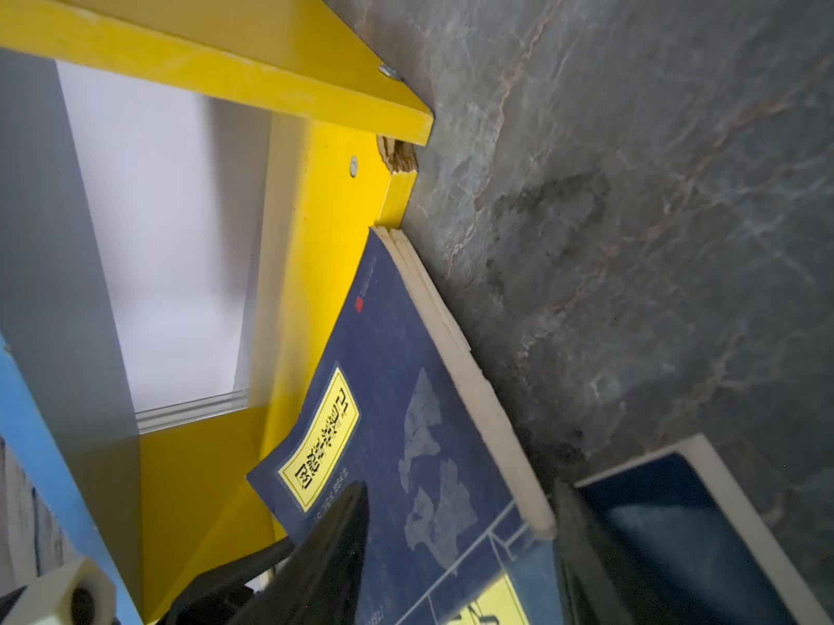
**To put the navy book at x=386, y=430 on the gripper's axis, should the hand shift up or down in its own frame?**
down

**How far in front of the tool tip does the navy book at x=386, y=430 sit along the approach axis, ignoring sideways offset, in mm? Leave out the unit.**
47

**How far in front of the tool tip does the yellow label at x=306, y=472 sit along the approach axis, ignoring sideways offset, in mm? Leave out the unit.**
84

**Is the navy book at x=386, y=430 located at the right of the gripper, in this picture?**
Nope

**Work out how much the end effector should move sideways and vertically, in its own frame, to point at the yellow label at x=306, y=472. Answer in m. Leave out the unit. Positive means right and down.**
[-0.088, 0.092]

